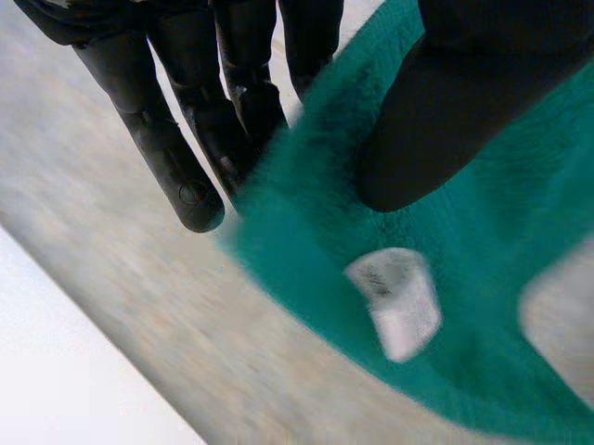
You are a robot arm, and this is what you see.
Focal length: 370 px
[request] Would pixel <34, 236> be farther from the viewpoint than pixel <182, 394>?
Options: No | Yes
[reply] Yes
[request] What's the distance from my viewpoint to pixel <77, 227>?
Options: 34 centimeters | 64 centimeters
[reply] 64 centimeters
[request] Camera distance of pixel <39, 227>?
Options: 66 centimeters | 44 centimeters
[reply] 66 centimeters
